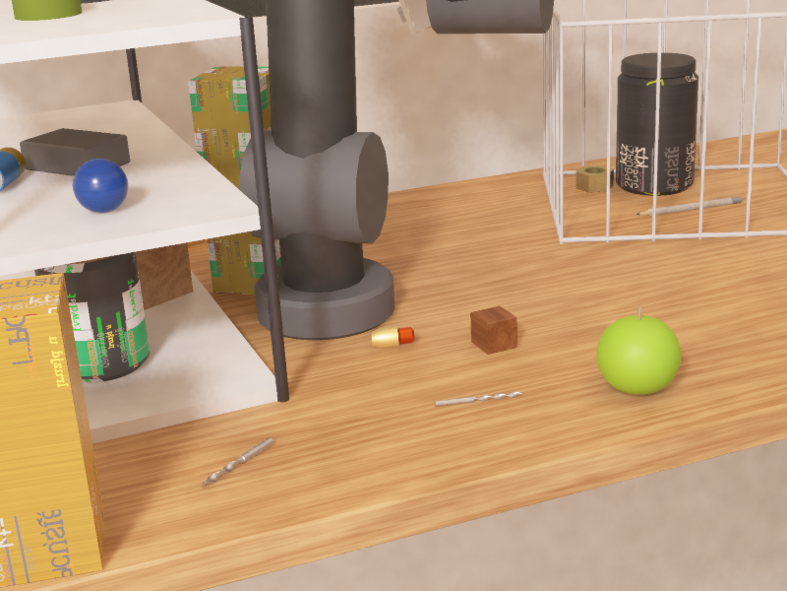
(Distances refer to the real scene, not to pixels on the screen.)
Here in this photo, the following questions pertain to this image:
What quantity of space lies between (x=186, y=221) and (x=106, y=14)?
16.1 cm

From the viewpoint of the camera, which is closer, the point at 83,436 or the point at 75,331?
the point at 83,436

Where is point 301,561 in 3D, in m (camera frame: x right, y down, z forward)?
(-0.058, 0.169, 0.739)

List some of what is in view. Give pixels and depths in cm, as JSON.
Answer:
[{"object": "jar", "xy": [642, 123], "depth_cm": 129.0}]

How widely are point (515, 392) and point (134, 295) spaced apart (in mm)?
305

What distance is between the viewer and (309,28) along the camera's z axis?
0.94 meters

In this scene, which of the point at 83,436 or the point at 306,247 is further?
the point at 306,247

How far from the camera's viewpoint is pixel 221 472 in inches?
30.94

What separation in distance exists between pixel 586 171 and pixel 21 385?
865 millimetres

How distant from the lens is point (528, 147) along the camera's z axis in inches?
61.23

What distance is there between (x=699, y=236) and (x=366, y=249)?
0.34 m

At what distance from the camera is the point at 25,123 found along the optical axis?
3.788ft

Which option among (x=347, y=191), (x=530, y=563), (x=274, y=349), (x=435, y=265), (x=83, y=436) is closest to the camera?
(x=83, y=436)

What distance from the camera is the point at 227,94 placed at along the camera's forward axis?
40.66 inches

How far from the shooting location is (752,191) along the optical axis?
1.32 metres

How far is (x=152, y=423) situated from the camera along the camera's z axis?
0.86 m

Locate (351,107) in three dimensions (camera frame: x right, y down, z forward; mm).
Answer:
(-35, -156, 972)

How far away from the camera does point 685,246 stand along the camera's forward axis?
3.809 feet
